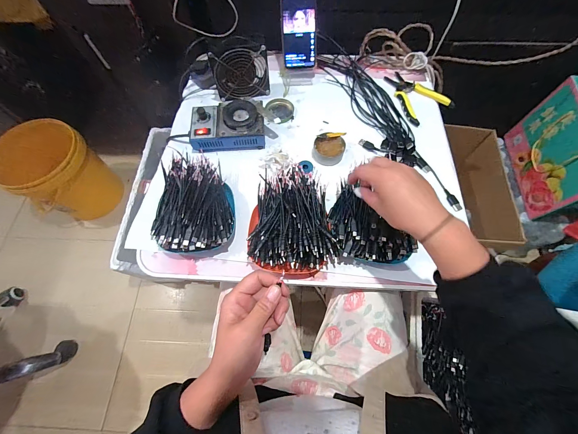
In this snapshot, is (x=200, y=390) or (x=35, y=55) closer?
(x=200, y=390)

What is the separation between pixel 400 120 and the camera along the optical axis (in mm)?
568

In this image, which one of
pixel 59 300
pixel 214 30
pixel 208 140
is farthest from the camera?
pixel 59 300

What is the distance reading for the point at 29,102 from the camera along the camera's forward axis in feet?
2.722

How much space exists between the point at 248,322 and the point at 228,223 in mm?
205

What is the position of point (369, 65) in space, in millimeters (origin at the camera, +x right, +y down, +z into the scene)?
(200, -378, 636)

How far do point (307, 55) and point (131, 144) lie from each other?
3.091ft

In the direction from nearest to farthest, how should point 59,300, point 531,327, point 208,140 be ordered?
point 531,327 < point 208,140 < point 59,300

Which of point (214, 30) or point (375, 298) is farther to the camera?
point (214, 30)

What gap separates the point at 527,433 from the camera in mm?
224

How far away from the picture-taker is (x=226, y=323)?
27.2 centimetres

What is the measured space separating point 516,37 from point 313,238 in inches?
26.57

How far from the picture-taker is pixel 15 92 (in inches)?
31.05

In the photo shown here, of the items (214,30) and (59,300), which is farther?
(59,300)

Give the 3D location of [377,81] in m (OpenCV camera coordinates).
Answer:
(0.213, -0.327, 0.615)

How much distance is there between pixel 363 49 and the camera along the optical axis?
2.090 feet

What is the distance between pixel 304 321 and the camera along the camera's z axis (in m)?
0.886

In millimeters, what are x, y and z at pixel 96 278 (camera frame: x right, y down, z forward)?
(-752, 240, 994)

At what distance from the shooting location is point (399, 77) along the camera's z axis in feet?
2.039

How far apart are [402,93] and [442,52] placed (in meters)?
0.182

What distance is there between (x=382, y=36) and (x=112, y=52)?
745 mm

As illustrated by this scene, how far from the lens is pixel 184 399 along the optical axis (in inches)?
11.08

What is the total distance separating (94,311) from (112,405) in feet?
1.088
